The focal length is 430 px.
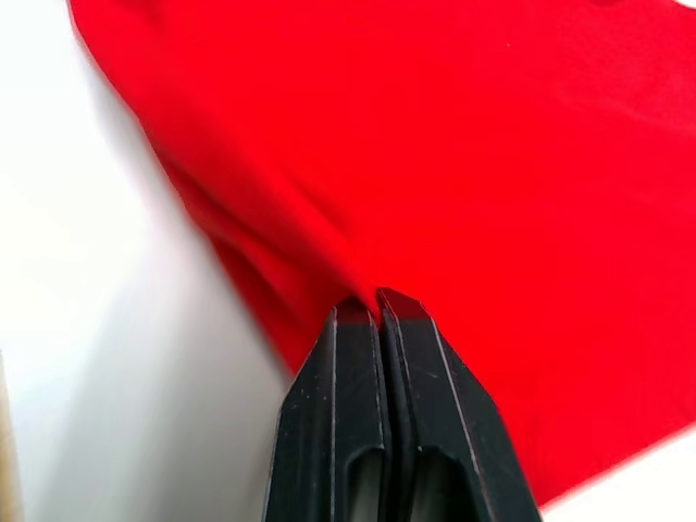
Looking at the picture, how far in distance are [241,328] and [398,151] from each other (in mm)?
72

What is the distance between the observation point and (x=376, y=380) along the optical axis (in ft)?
0.207

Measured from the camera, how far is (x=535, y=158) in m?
0.143

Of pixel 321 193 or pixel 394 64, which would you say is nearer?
pixel 321 193

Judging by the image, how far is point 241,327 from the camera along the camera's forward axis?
0.372 ft

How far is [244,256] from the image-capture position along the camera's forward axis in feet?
0.365

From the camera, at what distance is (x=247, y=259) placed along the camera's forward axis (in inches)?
4.38

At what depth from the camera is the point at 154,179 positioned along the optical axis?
0.460 feet

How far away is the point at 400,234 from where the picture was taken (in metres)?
0.113

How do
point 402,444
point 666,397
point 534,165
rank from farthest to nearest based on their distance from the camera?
1. point 534,165
2. point 666,397
3. point 402,444

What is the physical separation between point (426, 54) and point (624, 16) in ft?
0.343

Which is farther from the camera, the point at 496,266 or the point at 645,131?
the point at 645,131

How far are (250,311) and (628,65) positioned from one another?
0.601ft

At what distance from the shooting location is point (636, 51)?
18.1cm

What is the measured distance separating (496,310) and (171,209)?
100mm

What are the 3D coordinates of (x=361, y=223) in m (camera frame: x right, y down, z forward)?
(0.003, -0.009, 0.113)

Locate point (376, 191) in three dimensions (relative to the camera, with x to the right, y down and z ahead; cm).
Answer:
(0.8, -1.9, 12.1)

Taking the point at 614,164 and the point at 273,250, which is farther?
the point at 614,164

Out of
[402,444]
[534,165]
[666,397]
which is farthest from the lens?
[534,165]

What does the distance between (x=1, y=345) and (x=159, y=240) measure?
0.049 meters

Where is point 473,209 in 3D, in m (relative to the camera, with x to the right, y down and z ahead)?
(0.037, -0.014, 0.125)

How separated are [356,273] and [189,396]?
0.055 m

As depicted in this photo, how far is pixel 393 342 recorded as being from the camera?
0.230ft
